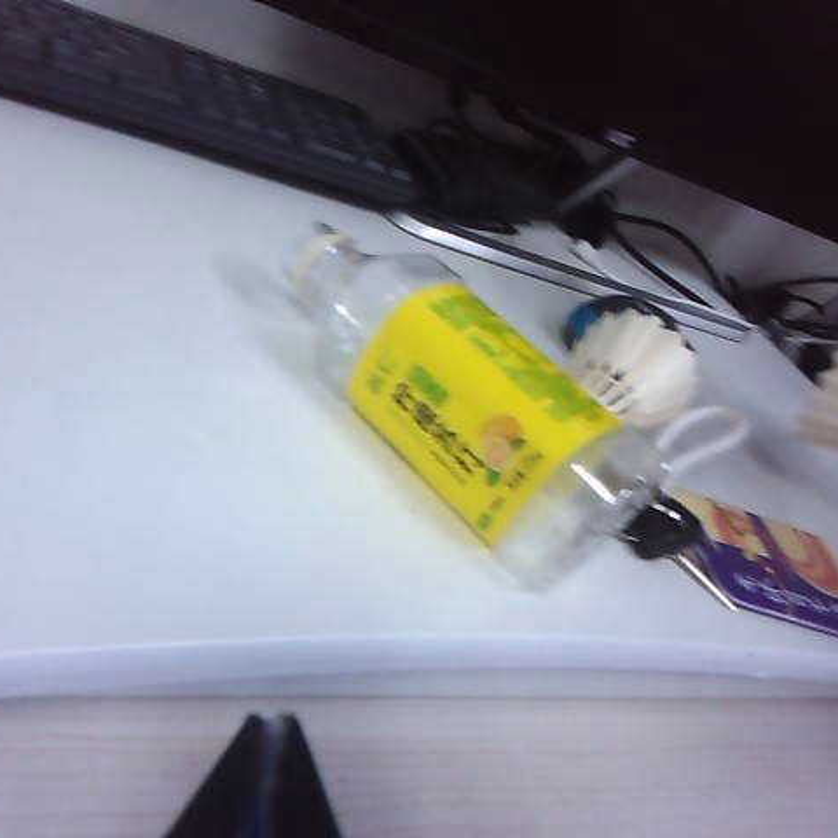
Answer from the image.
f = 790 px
Give the distance from the end effector fingertips to the purple card.
a) 24 cm
b) 33 cm
Answer:
b) 33 cm
Tell me which way, left or right, the TCP should go for the white feather shuttlecock at (x=636, y=362).
a) left
b) right
Answer:
b) right
Where does the keyboard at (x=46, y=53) sit laterally compared with the fingertips?
a) right: 15 cm
b) left: 15 cm
Answer:
b) left: 15 cm
Which direction along the image's vertical axis must the gripper shift to point at the keyboard?
a) up
b) down
Answer:
a) up
